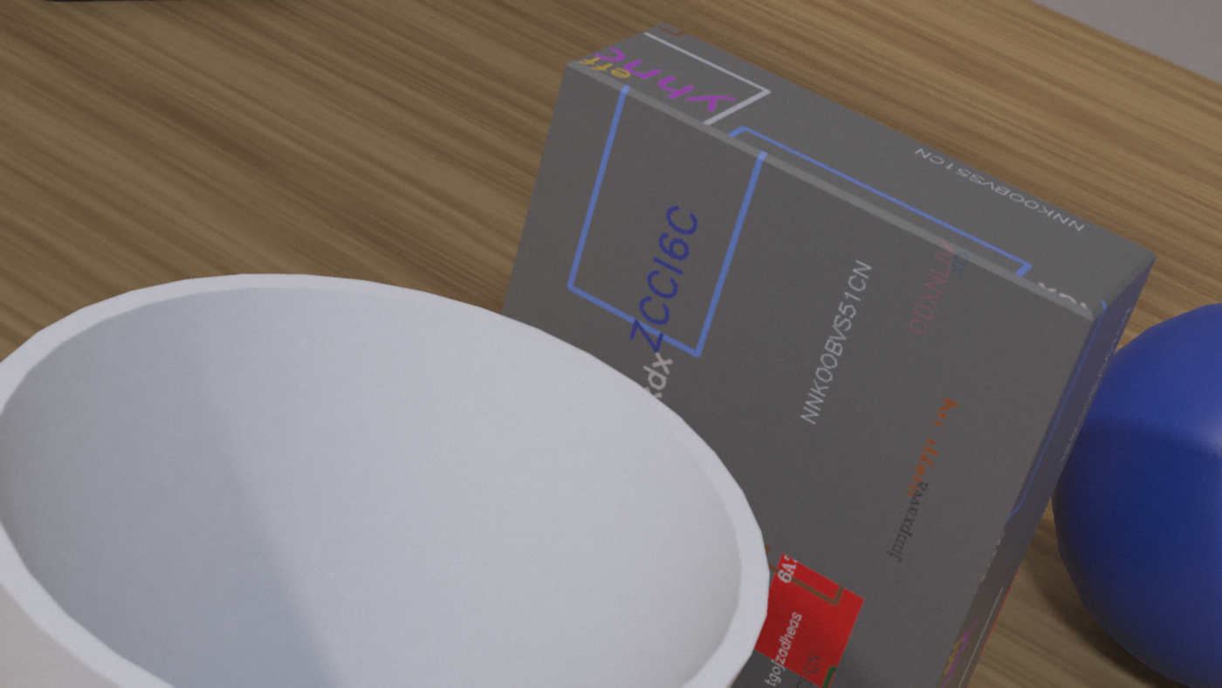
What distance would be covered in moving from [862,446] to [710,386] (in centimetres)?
2.3

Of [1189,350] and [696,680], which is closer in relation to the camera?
[696,680]

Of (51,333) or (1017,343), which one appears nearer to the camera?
(51,333)

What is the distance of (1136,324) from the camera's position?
1.542 ft

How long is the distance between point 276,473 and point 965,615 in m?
0.094

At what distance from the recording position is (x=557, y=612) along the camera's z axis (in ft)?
0.825

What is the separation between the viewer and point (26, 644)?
0.617 ft

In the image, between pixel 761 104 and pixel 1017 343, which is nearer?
pixel 1017 343

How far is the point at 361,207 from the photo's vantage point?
1.395 feet

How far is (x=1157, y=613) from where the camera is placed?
0.326m

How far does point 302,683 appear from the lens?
266 mm

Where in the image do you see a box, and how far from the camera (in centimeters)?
(828, 340), 27.4 centimeters

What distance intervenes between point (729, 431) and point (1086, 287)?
5.5 cm

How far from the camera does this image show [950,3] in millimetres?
630

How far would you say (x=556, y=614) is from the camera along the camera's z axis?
0.252 metres

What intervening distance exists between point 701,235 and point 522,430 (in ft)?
0.144

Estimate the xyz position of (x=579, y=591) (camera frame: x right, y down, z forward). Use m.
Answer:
(-0.004, 0.030, 0.249)

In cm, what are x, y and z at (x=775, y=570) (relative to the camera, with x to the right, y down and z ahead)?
(2.3, 3.2, 29.0)
